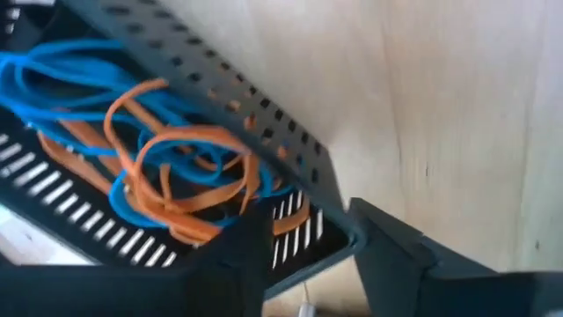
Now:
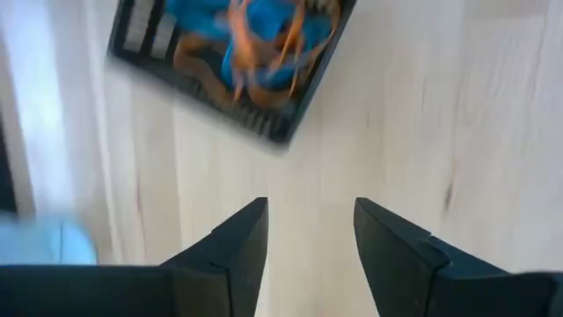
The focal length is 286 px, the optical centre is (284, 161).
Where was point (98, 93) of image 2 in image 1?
out of view
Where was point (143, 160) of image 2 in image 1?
out of view
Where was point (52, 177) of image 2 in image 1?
out of view
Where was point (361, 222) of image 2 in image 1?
on the gripper
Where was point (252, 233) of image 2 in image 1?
on the gripper
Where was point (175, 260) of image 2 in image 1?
on the gripper
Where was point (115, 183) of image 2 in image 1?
out of view
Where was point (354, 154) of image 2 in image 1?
out of view
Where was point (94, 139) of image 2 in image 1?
out of view
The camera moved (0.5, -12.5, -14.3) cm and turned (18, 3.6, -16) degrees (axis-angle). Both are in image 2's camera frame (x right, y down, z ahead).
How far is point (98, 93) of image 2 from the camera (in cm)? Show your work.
Same point in image 1: out of view, so can't triangulate
Depth by eye ≈ 28.6 cm
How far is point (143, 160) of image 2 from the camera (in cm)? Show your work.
Same point in image 1: out of view, so can't triangulate
Depth by eye ≈ 28.4 cm
